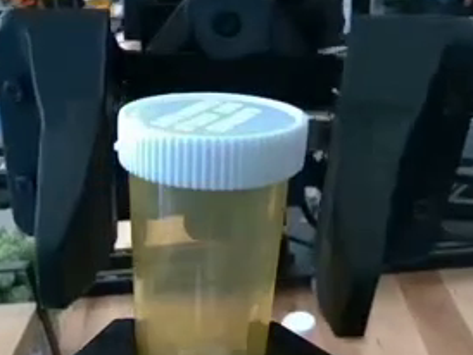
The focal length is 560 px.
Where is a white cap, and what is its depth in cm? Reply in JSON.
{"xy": [202, 142], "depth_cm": 7.2}
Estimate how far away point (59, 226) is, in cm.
10.8
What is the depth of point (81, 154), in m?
0.11
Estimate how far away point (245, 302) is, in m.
0.09
